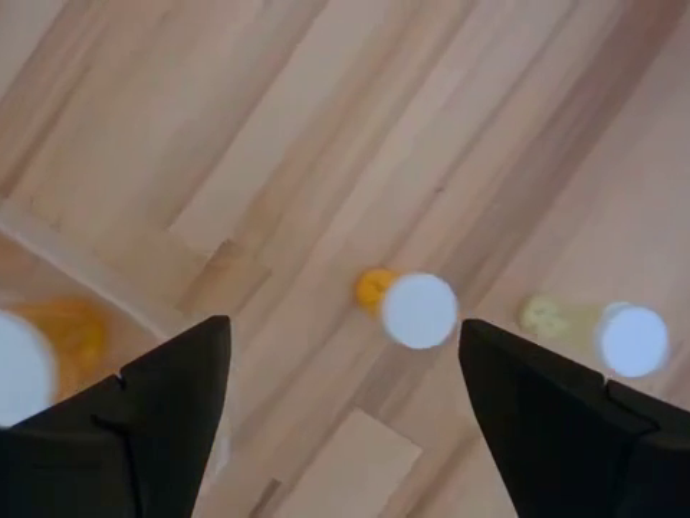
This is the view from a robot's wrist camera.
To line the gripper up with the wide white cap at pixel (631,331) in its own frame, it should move 0.106 meters to the right and 0.025 meters down.
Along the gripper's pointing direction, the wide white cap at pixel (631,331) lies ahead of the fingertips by 0.053 meters.
